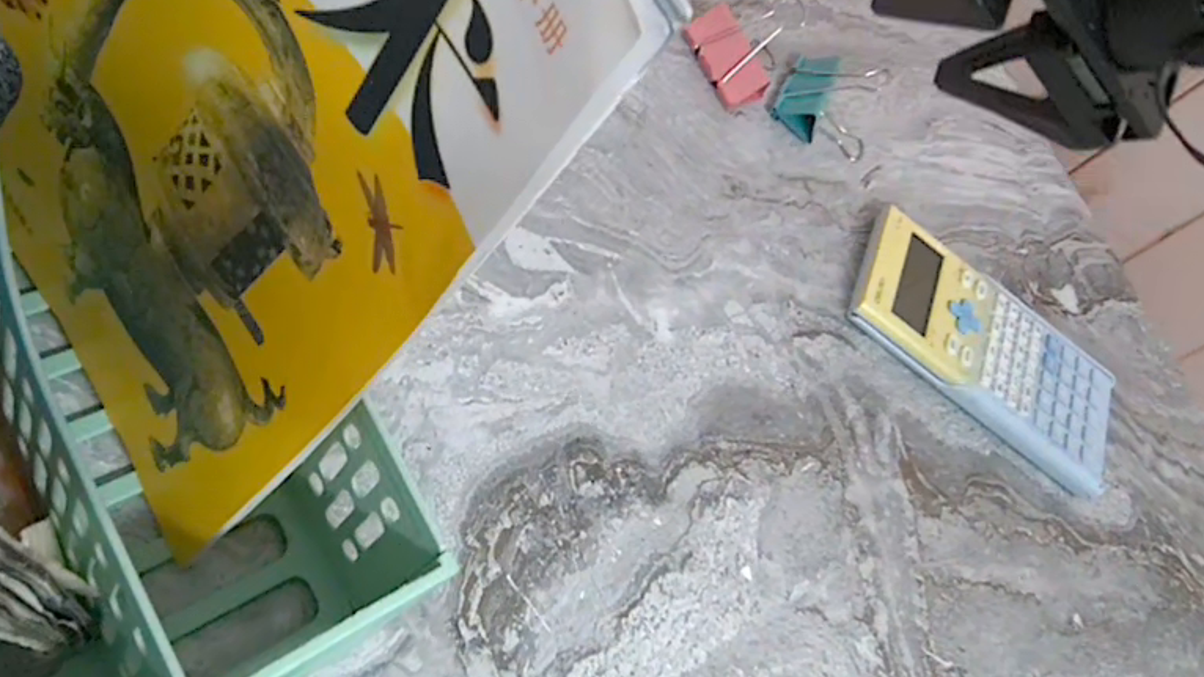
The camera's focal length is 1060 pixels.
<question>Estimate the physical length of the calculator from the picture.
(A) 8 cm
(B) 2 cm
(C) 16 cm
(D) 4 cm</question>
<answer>(C) 16 cm</answer>
